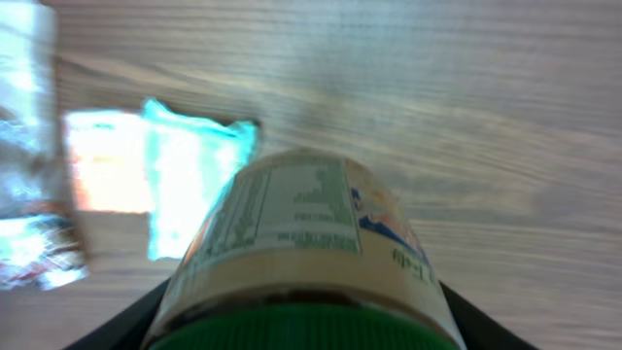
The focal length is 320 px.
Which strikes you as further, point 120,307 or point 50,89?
point 120,307

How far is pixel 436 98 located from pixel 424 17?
0.056 meters

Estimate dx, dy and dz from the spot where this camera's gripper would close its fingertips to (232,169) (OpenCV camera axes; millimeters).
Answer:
(-53, -38, 130)

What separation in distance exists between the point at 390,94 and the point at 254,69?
9.9 cm

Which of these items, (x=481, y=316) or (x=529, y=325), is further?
(x=529, y=325)

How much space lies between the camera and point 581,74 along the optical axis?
21.6cm

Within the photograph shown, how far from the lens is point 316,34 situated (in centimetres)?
21.8

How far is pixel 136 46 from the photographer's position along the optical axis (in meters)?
0.226

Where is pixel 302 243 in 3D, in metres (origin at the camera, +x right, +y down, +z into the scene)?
(-0.001, 0.015, 0.066)

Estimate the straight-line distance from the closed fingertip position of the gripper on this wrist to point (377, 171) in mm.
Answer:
162

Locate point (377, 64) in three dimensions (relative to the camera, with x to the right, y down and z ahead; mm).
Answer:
(49, -77, 221)

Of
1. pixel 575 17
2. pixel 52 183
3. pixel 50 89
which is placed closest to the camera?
pixel 575 17

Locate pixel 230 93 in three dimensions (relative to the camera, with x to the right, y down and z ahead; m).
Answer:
(-0.057, -0.059, 0.232)

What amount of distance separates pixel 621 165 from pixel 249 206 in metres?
0.291

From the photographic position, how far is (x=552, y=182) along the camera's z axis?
238 millimetres

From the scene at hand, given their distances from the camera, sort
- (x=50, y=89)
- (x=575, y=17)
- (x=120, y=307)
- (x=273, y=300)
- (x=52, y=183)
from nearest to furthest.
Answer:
(x=273, y=300) < (x=575, y=17) < (x=50, y=89) < (x=52, y=183) < (x=120, y=307)

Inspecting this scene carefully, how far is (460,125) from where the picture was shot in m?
0.230

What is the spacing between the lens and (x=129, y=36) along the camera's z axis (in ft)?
0.735

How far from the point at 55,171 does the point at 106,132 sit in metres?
0.083

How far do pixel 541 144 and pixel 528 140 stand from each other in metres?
0.011

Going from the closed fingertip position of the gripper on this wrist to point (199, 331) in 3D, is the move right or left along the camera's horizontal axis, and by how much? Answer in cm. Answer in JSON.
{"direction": "left", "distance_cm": 1.8}

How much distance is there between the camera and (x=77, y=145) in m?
0.223

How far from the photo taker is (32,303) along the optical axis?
29.8 centimetres

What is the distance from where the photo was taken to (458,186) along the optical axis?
24.3 centimetres

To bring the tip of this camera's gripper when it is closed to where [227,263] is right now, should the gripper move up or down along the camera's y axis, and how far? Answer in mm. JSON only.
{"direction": "up", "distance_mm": 17}

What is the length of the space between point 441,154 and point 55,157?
1.003ft

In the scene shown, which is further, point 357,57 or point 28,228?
point 28,228
